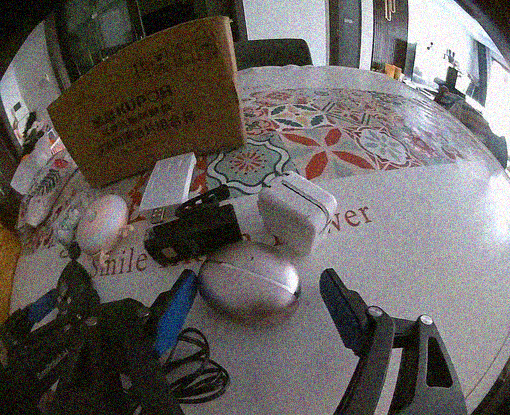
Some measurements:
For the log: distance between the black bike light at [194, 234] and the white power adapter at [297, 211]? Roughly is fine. 68 mm
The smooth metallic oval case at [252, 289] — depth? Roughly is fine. 97 mm
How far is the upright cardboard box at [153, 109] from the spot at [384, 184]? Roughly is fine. 243 mm
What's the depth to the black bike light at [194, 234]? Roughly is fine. 126 mm
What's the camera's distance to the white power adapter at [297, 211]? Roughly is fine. 105 mm
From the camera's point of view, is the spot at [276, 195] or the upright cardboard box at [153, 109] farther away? The upright cardboard box at [153, 109]
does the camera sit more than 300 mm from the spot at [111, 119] No
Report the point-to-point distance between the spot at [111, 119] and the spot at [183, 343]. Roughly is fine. 218 mm
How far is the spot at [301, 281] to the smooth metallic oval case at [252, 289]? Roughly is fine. 43 mm
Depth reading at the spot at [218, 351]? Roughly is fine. 102 mm
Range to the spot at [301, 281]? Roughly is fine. 125 mm
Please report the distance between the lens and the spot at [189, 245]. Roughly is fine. 130 mm
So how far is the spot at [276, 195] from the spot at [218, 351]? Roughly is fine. 104 mm
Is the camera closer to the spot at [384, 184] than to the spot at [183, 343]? No
